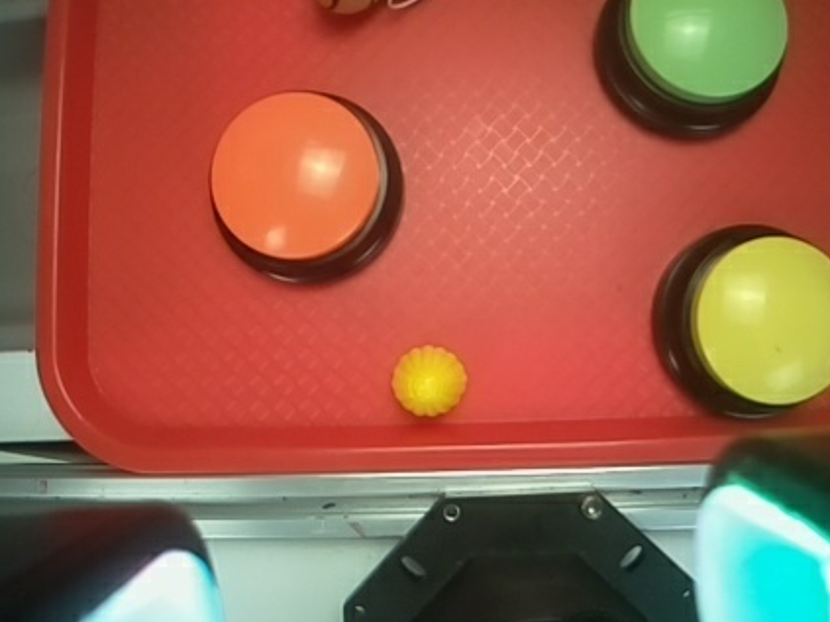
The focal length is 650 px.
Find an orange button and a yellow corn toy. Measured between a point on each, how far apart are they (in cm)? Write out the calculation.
Orange button: at (297, 177), depth ~ 27.3 cm
Yellow corn toy: at (432, 381), depth ~ 28.2 cm
Difference in the image plane ~ 10.4 cm
Depth difference = 28.2 - 27.3 = 0.9 cm
Straight-line distance = sqrt(difference in the image plane**2 + depth difference**2) = sqrt(10.4**2 + 0.9**2) = 10.4 cm
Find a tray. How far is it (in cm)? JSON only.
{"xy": [517, 205], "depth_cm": 30.3}
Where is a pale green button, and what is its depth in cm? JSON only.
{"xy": [707, 22], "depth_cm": 27.4}
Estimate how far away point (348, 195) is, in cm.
27.4
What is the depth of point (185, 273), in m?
0.297
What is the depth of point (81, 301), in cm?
29.2
